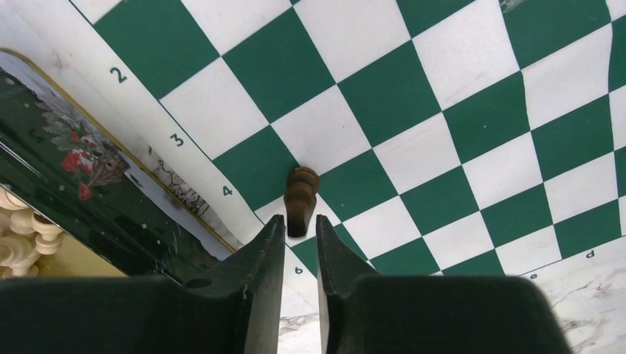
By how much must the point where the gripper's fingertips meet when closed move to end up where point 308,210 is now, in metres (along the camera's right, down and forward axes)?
(0.004, -0.005, 0.002)

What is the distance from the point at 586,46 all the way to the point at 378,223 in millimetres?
130

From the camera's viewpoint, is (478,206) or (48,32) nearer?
(48,32)

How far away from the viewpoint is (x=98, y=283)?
0.034 m

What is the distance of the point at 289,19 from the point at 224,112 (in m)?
0.051

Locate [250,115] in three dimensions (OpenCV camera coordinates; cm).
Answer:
(-3.1, -3.1, 15.3)

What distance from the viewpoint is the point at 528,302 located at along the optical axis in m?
0.033

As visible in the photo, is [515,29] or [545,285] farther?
[545,285]

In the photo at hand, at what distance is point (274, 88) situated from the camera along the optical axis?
0.481 ft

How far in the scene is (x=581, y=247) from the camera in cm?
21.1

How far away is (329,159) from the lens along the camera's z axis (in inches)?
6.59

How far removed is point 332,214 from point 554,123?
12.5cm

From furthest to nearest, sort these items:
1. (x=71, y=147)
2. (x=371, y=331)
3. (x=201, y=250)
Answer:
(x=201, y=250) → (x=71, y=147) → (x=371, y=331)

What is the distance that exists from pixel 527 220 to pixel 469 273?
0.173 ft

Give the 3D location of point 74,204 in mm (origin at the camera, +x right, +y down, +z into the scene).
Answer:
(-94, 9, 124)

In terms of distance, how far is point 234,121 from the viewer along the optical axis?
15.4 centimetres

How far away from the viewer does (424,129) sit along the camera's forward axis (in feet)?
0.525

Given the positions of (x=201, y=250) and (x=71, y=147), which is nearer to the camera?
(x=71, y=147)

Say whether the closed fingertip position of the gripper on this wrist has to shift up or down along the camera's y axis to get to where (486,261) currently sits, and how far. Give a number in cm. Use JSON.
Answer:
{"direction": "down", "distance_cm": 3.6}

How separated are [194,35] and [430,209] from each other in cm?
15.2

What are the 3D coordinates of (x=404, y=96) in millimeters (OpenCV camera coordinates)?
(42, -40, 151)

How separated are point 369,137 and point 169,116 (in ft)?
0.321

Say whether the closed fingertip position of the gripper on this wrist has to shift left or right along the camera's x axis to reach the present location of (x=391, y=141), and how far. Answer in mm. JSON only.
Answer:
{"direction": "right", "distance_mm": 46}

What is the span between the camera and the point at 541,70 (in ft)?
0.480

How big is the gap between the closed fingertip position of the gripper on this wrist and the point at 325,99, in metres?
0.058

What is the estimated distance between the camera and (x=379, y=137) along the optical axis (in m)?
0.162

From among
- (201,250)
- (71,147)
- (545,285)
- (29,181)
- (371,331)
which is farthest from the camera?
(545,285)
